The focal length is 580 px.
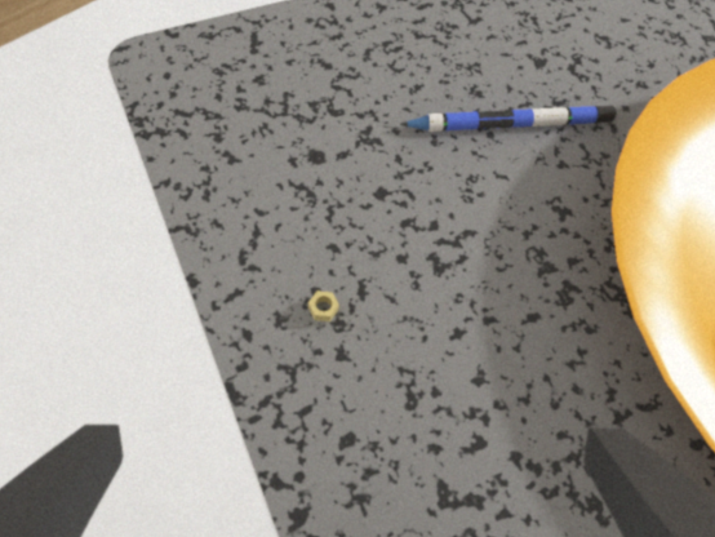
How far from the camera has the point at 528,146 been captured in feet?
0.863

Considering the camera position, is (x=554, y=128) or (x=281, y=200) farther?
(x=554, y=128)

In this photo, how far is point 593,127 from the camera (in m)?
0.272

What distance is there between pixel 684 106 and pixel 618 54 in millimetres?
58

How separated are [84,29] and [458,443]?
0.830 feet

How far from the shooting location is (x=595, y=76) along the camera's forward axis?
288 mm

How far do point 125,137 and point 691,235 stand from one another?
237 mm

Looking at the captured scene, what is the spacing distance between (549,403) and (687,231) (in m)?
0.093

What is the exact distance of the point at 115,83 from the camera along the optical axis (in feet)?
0.860

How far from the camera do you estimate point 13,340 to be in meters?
0.202

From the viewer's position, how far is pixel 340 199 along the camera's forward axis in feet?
0.792

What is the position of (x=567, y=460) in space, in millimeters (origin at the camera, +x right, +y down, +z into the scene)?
(70, 64, 198)

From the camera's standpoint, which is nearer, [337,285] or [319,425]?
[319,425]

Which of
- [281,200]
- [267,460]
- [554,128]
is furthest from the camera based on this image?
[554,128]

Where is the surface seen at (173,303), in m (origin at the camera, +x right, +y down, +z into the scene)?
(-0.068, 0.013, 0.214)

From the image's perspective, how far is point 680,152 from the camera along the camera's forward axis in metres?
0.248

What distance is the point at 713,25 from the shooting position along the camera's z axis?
31.4 centimetres
